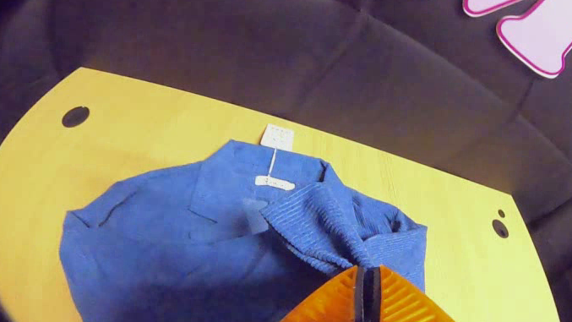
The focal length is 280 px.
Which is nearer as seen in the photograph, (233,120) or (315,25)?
(315,25)

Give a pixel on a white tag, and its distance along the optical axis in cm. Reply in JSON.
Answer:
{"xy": [275, 137], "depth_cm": 43.9}

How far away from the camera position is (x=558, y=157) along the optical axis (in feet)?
1.14

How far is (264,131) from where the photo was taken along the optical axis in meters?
0.44

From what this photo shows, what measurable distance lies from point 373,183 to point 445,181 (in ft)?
0.59

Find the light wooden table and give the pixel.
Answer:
[105,137]

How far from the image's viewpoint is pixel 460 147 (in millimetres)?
431

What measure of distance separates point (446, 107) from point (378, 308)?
1.336 feet

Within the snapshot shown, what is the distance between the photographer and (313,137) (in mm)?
466

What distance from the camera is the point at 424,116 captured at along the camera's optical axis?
40.6 cm

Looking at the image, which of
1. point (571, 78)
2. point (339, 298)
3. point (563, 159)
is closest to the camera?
point (339, 298)

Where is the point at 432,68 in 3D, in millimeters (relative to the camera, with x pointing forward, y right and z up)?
(333, 203, 162)

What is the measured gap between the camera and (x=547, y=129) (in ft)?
1.05

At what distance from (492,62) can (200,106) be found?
0.48 m

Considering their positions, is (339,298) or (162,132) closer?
(339,298)

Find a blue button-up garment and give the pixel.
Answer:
(182,263)

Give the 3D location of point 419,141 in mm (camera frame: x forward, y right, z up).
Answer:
(452, 243, 44)

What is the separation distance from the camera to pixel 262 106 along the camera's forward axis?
0.46 meters

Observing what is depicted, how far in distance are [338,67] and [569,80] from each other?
404 millimetres

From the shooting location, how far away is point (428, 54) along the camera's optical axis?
31.7 centimetres
